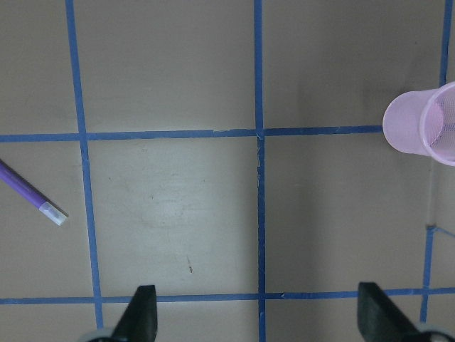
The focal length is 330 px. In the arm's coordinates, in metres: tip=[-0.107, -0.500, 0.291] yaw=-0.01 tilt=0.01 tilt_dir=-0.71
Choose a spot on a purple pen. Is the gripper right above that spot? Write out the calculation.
Purple pen: at (11, 178)
Going straight down, the gripper lands at: (238, 187)
Gap right in the image ≈ -0.309 m
Gap up in the image ≈ 0.022 m
Image right, in the arm's axes = (cos(yaw), sin(yaw)) = (cos(-0.01), sin(-0.01)) = (1.000, -0.010)
Image up, in the arm's axes = (-sin(yaw), cos(yaw)) = (0.010, 1.000)
Move = gap right * image right + gap up * image up = -0.309 * (1.000, -0.010) + 0.022 * (0.010, 1.000) = (-0.309, 0.025) m
Goal = tip + move = (-0.107, -0.500) + (-0.309, 0.025) = (-0.416, -0.475) m
Distance to move = sqrt((-0.309)^2 + 0.025^2) = 0.310 m
Lined up (within 0.02 m)? 0.310 >= 0.02, so no
